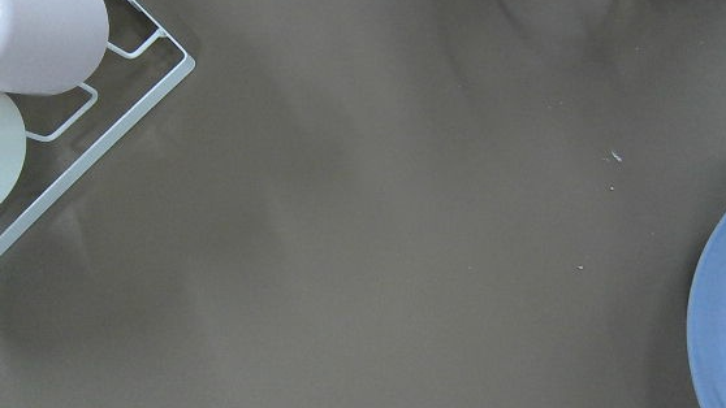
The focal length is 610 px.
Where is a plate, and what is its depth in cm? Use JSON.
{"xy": [13, 130], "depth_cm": 29.2}
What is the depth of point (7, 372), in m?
0.364
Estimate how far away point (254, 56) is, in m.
0.389
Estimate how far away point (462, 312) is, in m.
0.363
